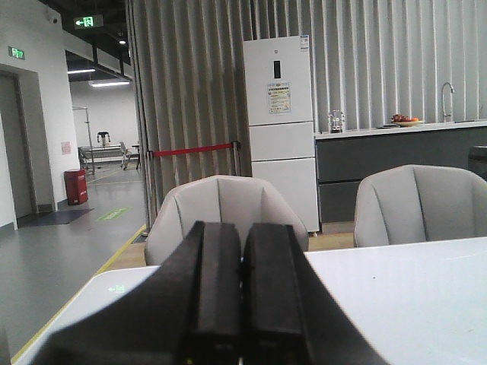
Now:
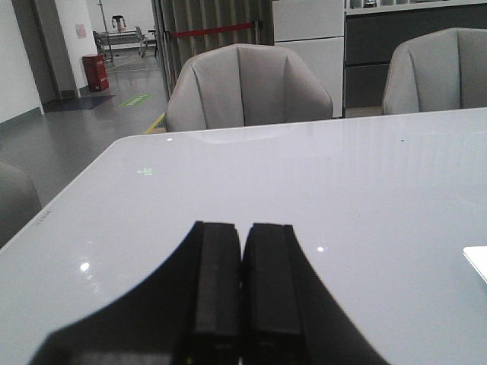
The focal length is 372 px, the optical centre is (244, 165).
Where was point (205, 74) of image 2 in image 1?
[186, 204]
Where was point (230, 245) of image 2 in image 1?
on the gripper
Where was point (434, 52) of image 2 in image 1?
[395, 187]
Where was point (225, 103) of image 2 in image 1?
hidden
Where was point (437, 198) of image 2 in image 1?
[410, 348]
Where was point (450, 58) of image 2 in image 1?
[410, 191]
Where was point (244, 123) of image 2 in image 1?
hidden
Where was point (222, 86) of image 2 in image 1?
[203, 214]
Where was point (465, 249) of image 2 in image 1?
out of view
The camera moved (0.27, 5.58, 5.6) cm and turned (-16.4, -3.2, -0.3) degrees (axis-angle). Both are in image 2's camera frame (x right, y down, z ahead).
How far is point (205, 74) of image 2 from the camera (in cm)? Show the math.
Match in image 1: (186, 204)
Lens distortion: small
With the camera's turn undone = (186, 204) rotated by (16.4, 3.2, 0.3) degrees = (207, 96)
Parallax in y = 96 − 74 = 22 px
Pixels from centre = 96 − 165 = -69 px
Depth = (focal length × move down − pixels from centre × move ahead) ÷ parallax = (372 × 5.58 − (-69) × 5.6) ÷ 22 = (2075.76 − (-386.4)) ÷ 22 = 2462.16 ÷ 22 = 111.9 cm
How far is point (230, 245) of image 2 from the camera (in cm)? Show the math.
Match in image 1: it moves with the camera, so can't triangulate
Depth by eye ≈ 10.4 cm
